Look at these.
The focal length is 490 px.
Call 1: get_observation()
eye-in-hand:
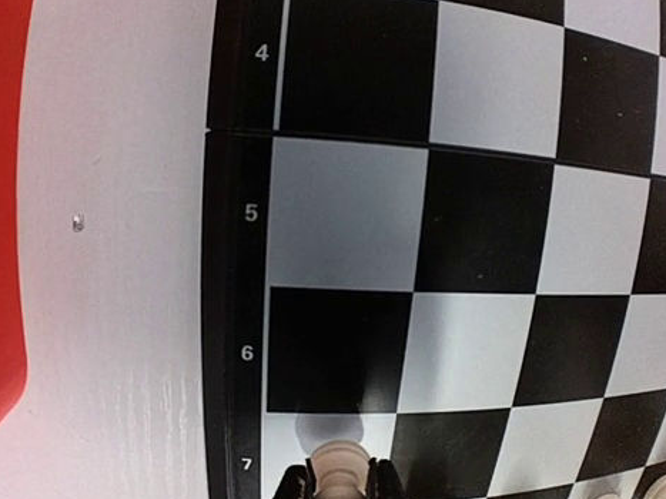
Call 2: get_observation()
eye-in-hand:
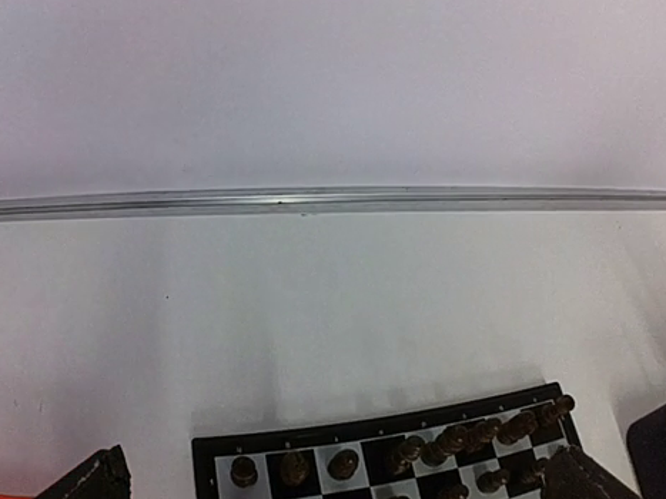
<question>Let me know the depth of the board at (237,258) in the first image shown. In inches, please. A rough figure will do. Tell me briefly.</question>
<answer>Roughly 4 inches.</answer>
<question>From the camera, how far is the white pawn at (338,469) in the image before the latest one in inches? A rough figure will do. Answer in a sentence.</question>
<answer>It's 4 inches away.</answer>
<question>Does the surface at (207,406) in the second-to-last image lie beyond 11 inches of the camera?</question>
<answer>No</answer>
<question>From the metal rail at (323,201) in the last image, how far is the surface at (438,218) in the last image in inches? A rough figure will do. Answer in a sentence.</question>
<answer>I'd say 4 inches.</answer>
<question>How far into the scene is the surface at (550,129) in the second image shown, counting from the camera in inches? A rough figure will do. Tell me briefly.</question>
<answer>19 inches, roughly.</answer>
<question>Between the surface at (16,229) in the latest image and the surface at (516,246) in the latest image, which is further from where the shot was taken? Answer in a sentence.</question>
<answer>The surface at (516,246) in the latest image sits farther back.</answer>
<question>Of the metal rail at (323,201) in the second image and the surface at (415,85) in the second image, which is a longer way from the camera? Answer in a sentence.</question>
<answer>That would be the metal rail at (323,201) in the second image.</answer>
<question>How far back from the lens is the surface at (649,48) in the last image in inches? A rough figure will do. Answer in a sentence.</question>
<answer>It's about 15 inches away.</answer>
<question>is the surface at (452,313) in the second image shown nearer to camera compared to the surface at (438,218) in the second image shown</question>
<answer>Yes</answer>
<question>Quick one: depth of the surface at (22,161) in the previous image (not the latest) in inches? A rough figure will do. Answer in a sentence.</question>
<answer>The surface at (22,161) in the previous image (not the latest) sits about 4 inches away.</answer>
